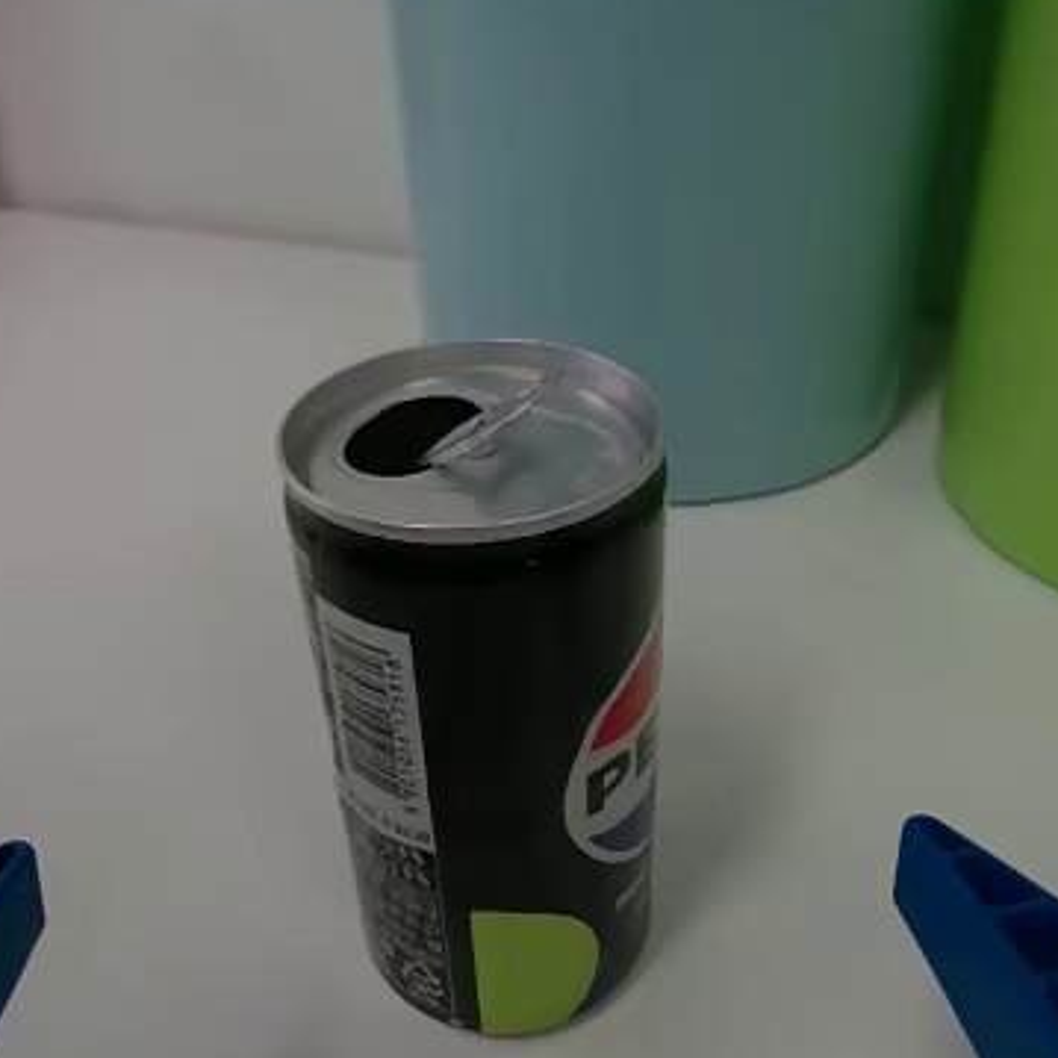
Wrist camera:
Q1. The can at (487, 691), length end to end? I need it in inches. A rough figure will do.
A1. 4 inches

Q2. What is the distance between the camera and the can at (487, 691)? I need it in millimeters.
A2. 147 millimeters

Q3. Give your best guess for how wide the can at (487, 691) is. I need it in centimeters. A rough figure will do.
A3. 5 centimeters

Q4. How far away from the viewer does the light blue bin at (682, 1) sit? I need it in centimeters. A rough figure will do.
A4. 25 centimeters

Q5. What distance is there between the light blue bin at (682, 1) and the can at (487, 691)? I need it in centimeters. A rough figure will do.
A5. 17 centimeters

